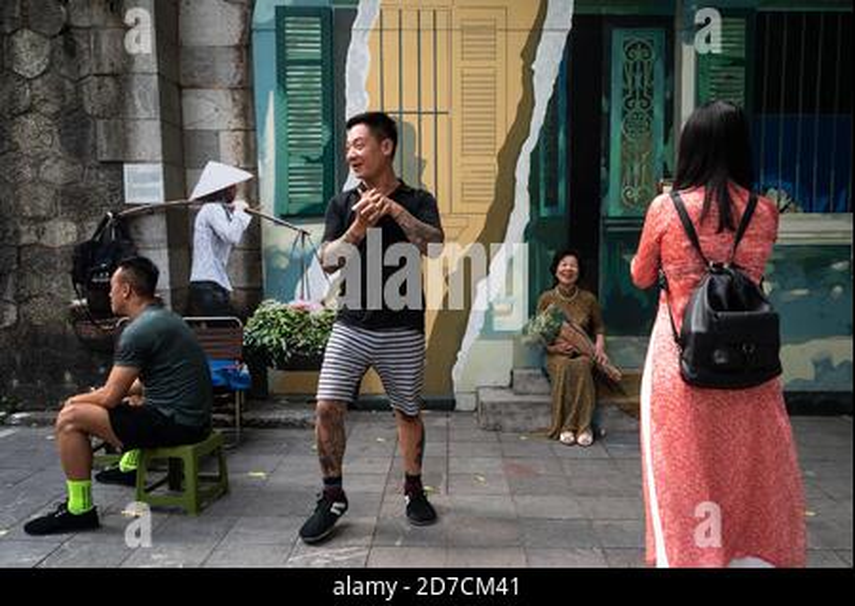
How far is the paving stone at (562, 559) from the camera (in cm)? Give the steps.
Edges: (527, 557), (605, 557)
Physical size ≈ 37.7 cm
Size in the image = 605 − 527 = 78 px
Focal length ≈ 750 px
Distance from the camera = focal length × physical size / size in the image = 750 × 37.7 / 78 = 362.5 cm
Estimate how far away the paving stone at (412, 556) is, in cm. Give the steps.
Edges: (368, 557), (447, 557)
Physical size ≈ 38.3 cm
Size in the image = 447 − 368 = 79 px
Distance from the camera = focal length × physical size / size in the image = 750 × 38.3 / 79 = 363.6 cm
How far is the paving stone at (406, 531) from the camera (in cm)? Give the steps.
Edges: (374, 531), (446, 531)
Physical size ≈ 37.5 cm
Size in the image = 446 − 374 = 72 px
Distance from the camera = focal length × physical size / size in the image = 750 × 37.5 / 72 = 390.6 cm
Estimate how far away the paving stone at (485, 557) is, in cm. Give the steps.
Edges: (446, 558), (526, 557)
Physical size ≈ 38.9 cm
Size in the image = √((526 − 446)² + (558 − 557)²) = 80 px
Distance from the camera = focal length × physical size / size in the image = 750 × 38.9 / 80 = 364.7 cm
